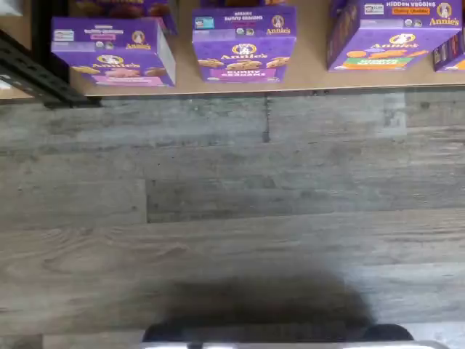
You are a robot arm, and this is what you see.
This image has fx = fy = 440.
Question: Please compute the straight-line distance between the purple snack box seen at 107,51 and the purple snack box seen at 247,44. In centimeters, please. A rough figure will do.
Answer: 18 cm

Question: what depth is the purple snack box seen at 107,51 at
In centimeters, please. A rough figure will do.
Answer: It's 58 cm away.

